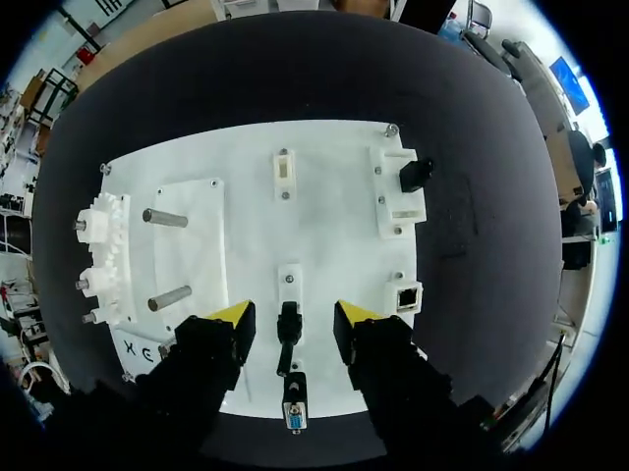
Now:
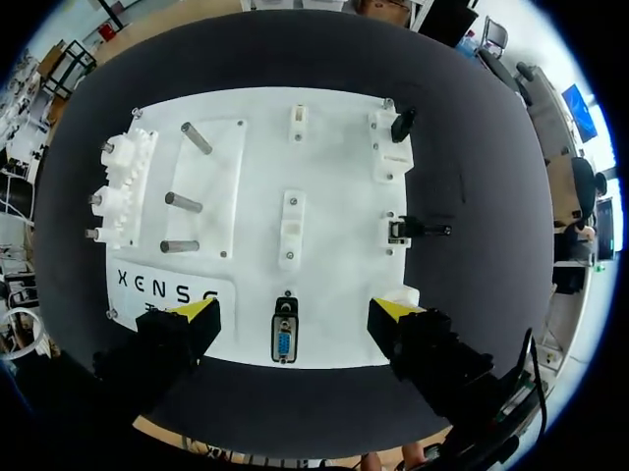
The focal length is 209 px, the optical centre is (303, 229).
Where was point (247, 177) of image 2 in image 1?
[233, 250]
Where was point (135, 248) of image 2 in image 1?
[134, 324]
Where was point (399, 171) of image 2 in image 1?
[409, 223]
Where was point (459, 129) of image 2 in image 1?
[468, 145]
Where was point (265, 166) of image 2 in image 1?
[252, 235]
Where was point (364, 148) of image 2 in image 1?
[366, 197]
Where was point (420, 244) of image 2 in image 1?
[430, 293]
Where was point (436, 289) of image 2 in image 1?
[447, 331]
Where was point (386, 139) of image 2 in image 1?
[394, 189]
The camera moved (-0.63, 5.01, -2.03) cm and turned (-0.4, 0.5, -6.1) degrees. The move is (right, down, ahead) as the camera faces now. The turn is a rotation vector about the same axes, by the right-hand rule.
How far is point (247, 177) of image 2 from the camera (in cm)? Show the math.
Match in image 1: (233, 250)
Lens distortion: small
Without the rotation = (233, 250) rotated by (0.4, -0.5, 6.1) degrees = (229, 241)
Disparity in y = 241 - 177 = 64 px
Pixels from centre = 241 - 229 = 12 px
Depth = (focal length · move down - pixels from centre · move ahead) / disparity = (209 · 5.01 - 12 · (-2.03)) / 64 = (1047.09 - (-24.36)) / 64 = 1071.45 / 64 = 16.7 cm
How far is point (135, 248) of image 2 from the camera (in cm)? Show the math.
Match in image 1: (134, 324)
Lens distortion: too large to triangulate
Depth ≈ 15.1 cm
